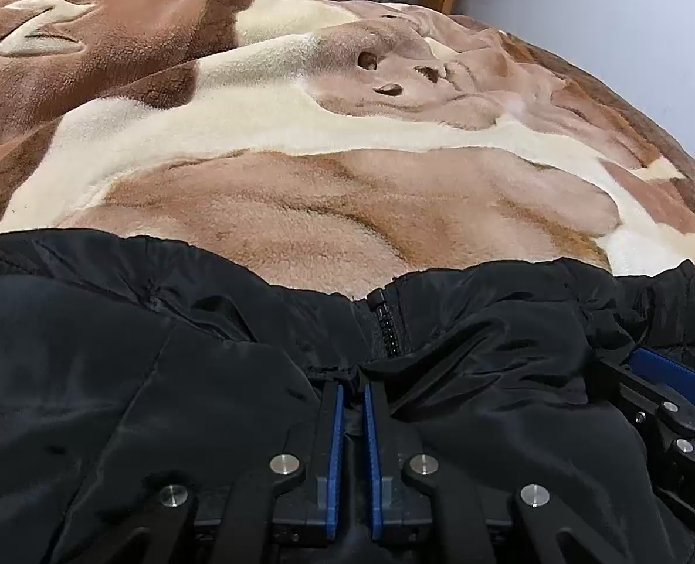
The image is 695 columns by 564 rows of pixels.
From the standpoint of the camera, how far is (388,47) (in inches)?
14.87

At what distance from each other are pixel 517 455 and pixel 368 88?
14.06 inches

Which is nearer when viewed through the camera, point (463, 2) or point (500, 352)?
point (500, 352)

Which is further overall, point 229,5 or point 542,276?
point 229,5

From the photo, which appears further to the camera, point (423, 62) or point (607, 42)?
point (607, 42)

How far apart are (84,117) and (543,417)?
0.363m

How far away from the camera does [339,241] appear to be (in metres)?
0.182

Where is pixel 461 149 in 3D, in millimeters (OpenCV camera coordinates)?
(90, -106, 262)

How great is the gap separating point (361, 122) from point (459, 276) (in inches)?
8.06

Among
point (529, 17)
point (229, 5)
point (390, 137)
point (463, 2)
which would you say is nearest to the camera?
point (390, 137)

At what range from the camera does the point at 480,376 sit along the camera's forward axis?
105 mm

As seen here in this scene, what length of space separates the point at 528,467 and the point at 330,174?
0.186 m

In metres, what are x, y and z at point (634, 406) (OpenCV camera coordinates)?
(0.109, 0.046, 0.098)

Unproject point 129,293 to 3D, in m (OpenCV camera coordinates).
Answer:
(-0.077, 0.003, 0.112)

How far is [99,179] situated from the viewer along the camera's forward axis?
0.193 m

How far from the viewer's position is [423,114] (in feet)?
1.010

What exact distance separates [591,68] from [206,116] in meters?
1.654

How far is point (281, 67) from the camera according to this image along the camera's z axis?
0.319 meters

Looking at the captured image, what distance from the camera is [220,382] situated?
0.325ft

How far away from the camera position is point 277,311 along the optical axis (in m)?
0.121

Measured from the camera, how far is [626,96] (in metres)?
0.969

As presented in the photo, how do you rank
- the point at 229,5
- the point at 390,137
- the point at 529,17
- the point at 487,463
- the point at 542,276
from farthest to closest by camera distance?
the point at 529,17, the point at 229,5, the point at 390,137, the point at 542,276, the point at 487,463

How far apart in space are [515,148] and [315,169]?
0.196 m
